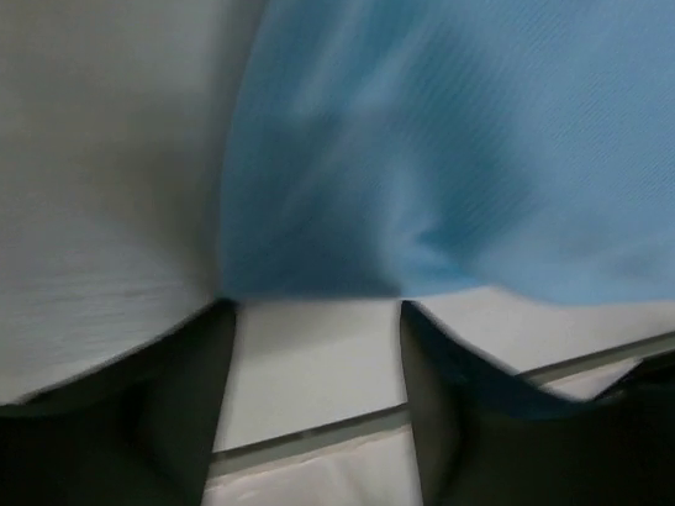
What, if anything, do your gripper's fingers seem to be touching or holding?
The edge of some blue fabric
What's the depth to the spot at (502, 140)? Measure in inches. Tell me briefly.
About 4.8 inches from the camera.
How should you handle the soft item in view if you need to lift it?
Pinch a fold or edge firmly and lift slowly so it doesn't slip or snag.
Camera-to-point at (121, 333) range? Measure in inches. Tell me briefly.
Close to 5.5 inches.
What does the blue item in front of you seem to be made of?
Thin woven or knitted fabric
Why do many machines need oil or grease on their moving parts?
Lubrication reduces friction, which cuts down on wear and heat.
Distance from the spot at (502, 140) to the point at (549, 295)? Measure in inches. Tell me briefly.
Somewhere around 3.7 inches.
